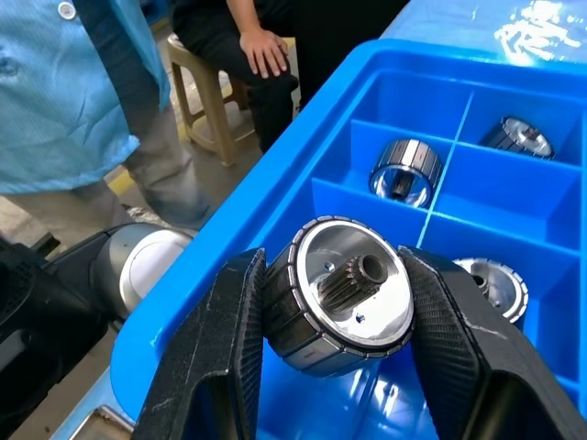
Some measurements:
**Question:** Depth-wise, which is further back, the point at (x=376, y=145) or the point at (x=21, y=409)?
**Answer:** The point at (x=21, y=409).

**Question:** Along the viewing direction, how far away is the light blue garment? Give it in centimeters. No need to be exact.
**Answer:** 49 centimeters.

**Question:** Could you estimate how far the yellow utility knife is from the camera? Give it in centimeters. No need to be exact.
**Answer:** Not in view.

